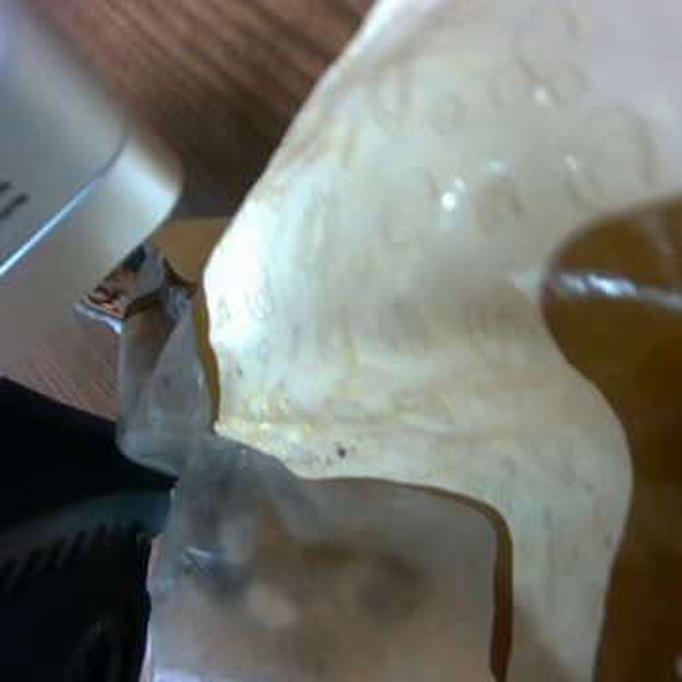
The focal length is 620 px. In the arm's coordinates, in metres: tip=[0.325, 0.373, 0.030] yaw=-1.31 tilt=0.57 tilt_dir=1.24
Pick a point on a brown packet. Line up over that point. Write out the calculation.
Brown packet: pixel (569, 357)
Spot straight below the gripper: (439, 517)
Offset right in the picture ≈ 0.021 m
Offset up in the picture ≈ 0.031 m
Picture right, in the arm's axes = (cos(yaw), sin(yaw)) = (cos(-1.31), sin(-1.31)) = (0.258, -0.966)
Picture up, in the arm's axes = (-sin(yaw), cos(yaw)) = (0.966, 0.258)
Move = offset right · picture right + offset up · picture up = 0.021 · (0.258, -0.966) + 0.031 · (0.966, 0.258) = (0.035, -0.012) m
Target = tip + move = (0.325, 0.373) + (0.035, -0.012) = (0.360, 0.361) m
Distance to move = √(0.035² + (-0.012)²) = 0.037 m
Lined up before moving (within 0.02 m)? 0.037 ≥ 0.02, so no
